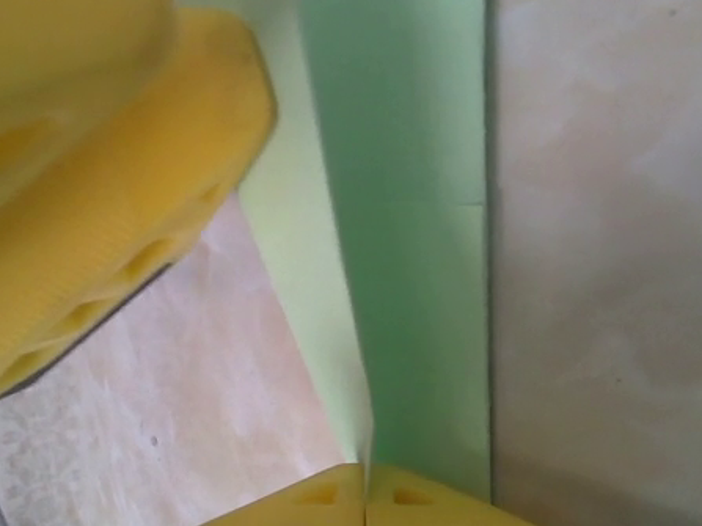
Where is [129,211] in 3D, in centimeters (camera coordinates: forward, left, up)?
(7.1, 2.5, 0.6)

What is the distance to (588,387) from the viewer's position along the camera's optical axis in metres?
0.07

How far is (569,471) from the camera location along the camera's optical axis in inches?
3.01

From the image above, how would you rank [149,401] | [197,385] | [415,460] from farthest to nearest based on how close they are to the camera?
[149,401]
[197,385]
[415,460]

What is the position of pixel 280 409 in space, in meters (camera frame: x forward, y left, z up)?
(0.129, 0.015, -0.030)

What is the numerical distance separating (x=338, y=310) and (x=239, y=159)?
3.9 cm

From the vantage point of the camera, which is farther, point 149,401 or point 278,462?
point 149,401

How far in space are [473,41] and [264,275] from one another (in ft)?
0.22

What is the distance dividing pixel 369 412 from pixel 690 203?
6.0 cm

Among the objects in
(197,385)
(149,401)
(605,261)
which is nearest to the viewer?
(605,261)

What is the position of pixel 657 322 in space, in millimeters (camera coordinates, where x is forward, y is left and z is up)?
(66, -33, -7)

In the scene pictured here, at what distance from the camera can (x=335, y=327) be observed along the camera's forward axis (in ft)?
0.35

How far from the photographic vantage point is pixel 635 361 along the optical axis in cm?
6.9

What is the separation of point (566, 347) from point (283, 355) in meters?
0.07

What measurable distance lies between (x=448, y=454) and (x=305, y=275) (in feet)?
0.14

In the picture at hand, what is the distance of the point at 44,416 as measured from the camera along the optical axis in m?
0.30

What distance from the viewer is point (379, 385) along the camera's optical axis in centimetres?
10.0

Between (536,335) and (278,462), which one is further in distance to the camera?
(278,462)

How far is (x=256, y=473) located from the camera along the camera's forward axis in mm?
140

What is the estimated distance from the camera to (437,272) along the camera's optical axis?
0.09 meters

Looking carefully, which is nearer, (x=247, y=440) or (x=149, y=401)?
(x=247, y=440)

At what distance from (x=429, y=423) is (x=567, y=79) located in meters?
0.05

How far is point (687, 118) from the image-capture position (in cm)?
6.2
